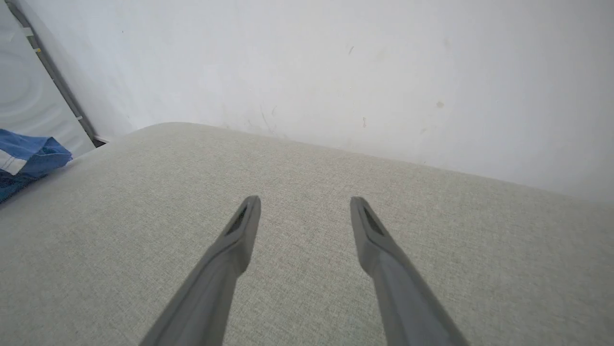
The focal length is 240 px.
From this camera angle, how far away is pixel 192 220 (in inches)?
9.72

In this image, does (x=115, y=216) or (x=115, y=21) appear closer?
(x=115, y=216)

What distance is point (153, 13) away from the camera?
2.004ft

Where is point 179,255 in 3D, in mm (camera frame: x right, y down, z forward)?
(-114, 59, 210)

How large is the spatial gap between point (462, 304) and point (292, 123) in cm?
49.7

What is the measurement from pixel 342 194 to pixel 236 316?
0.511 ft

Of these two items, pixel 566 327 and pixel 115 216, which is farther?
pixel 115 216

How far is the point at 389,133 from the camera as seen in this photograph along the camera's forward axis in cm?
44.7

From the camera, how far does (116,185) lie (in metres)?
0.335

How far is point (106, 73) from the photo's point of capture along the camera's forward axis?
3.115 ft

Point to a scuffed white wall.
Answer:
[336, 72]

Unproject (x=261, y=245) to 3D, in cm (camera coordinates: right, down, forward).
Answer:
(-4.0, 4.8, 20.6)

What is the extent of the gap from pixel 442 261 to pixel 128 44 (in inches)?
41.23

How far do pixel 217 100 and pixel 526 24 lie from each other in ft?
2.169

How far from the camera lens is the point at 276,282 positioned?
0.576 feet

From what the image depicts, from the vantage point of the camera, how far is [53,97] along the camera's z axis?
120.6cm

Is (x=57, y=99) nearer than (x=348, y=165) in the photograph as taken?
No

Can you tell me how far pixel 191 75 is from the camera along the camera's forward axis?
0.673 m
